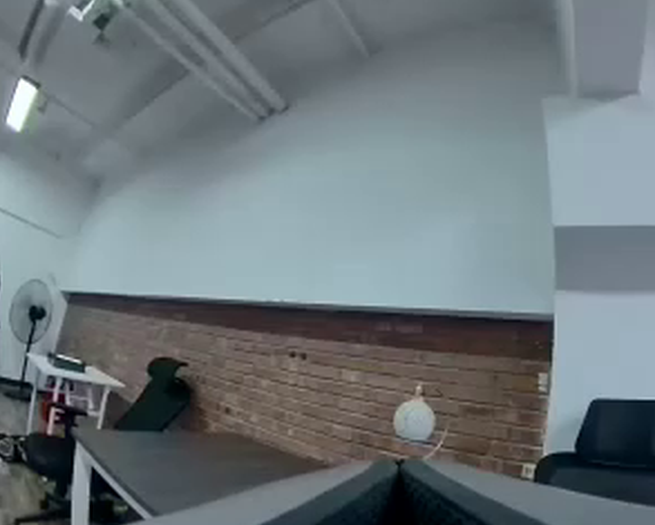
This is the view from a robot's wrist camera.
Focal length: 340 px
The spot at column 535, row 173 lies at roughly 1.10 meters from the camera.
The z-distance from the camera to the spot at column 309, row 389 is 1.49 meters.
Out of the spot at column 510, row 213 and the spot at column 137, row 329, closest to the camera is the spot at column 510, row 213.
Comparing how far the spot at column 133, row 94 and the spot at column 130, row 56 are from the camera, the nearer is the spot at column 130, row 56.
In camera coordinates, the spot at column 571, row 523 has a depth of 0.05 meters.
distance from the spot at column 309, row 389 to the spot at column 535, row 173 is roughly 1.32 meters
